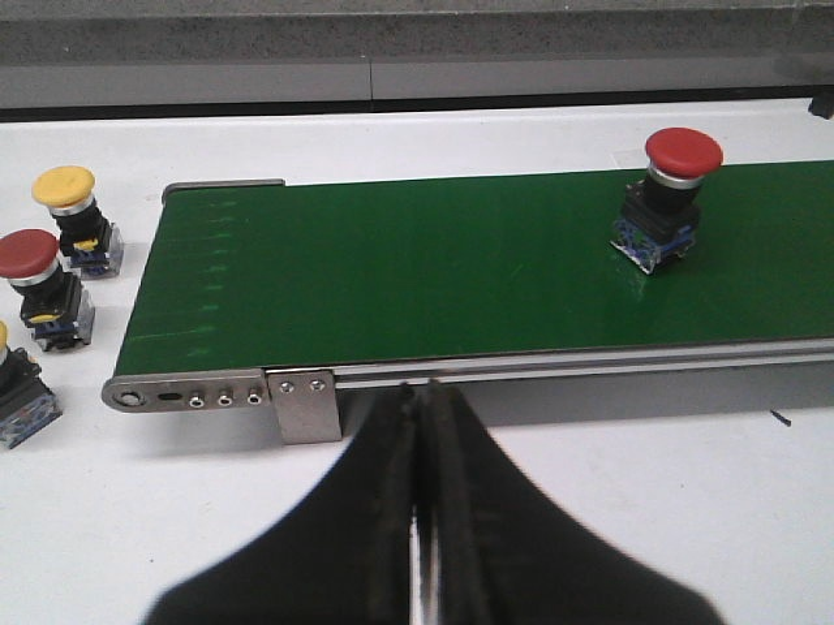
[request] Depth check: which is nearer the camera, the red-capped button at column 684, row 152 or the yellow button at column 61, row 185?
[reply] red-capped button
